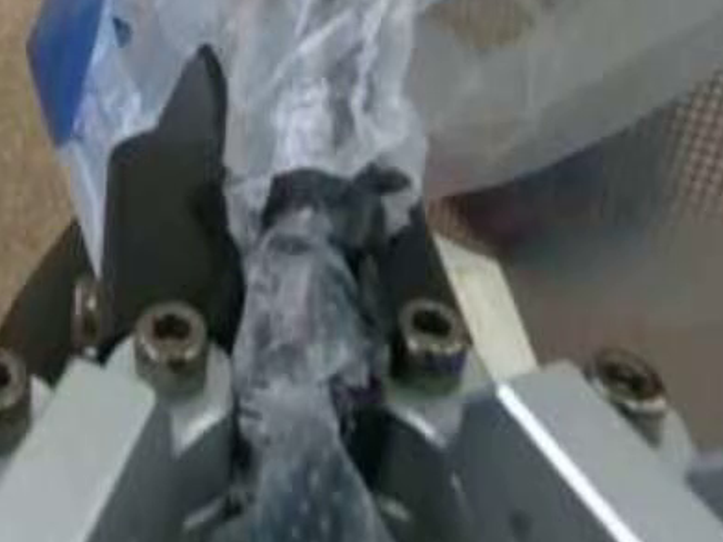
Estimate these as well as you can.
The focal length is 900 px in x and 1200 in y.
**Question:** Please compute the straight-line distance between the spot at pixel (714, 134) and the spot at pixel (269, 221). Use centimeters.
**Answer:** 15.4 cm

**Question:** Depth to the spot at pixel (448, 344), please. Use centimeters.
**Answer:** 10.4 cm

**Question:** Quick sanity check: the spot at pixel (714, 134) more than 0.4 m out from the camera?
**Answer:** no

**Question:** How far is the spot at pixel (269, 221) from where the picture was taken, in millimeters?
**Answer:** 114 mm

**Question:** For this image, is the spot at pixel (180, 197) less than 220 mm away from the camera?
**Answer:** yes

